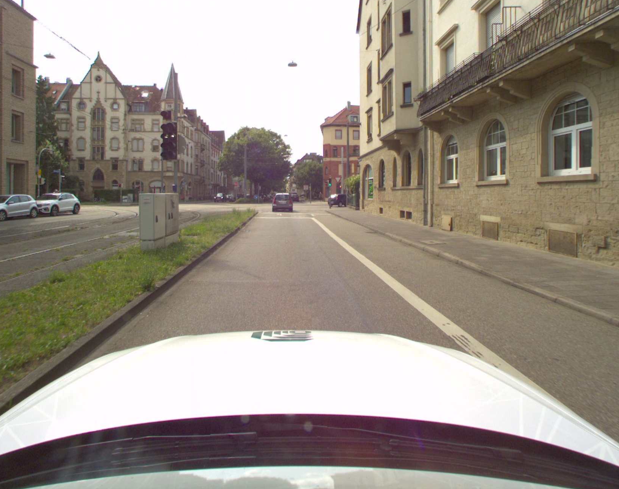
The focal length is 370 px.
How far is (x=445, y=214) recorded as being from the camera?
50.0ft

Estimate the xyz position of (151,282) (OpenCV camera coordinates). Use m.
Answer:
(-2.47, 0.57, 5.61)

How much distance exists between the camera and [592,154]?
26.7ft

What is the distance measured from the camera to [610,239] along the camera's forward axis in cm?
799

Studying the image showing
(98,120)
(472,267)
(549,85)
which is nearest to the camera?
(472,267)

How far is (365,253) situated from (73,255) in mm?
7160

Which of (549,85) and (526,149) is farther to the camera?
(526,149)

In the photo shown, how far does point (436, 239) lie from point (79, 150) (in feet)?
215

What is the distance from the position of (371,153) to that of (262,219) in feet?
35.1

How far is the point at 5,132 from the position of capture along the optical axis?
22862mm

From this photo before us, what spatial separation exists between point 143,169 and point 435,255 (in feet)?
205

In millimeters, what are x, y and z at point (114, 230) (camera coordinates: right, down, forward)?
(-7787, -542, 13956)

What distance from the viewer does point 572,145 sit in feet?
29.4

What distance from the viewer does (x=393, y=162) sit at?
21.9m

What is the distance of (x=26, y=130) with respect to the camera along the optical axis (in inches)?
982

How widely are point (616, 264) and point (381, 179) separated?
18.1 metres

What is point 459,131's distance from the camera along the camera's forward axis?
1374cm

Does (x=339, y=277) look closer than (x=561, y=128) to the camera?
Yes

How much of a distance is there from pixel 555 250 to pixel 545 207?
1084 millimetres

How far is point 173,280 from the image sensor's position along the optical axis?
638cm

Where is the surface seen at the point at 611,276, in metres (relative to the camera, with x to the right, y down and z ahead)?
(5.35, 0.49, 7.23)

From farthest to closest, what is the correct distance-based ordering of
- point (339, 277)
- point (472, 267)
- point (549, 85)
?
point (549, 85)
point (472, 267)
point (339, 277)

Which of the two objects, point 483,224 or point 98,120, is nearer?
point 483,224
